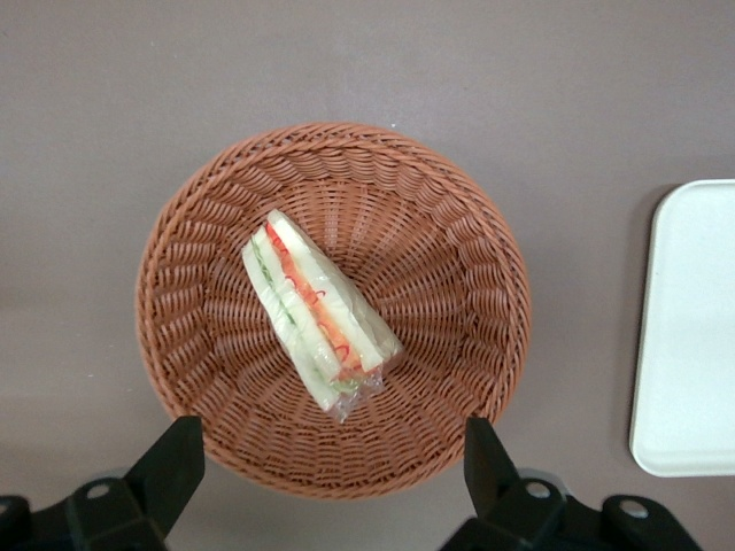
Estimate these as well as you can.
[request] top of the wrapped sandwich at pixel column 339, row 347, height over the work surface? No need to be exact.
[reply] ~0.13 m
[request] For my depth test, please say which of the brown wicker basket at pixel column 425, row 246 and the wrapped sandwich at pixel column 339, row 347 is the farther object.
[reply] The brown wicker basket
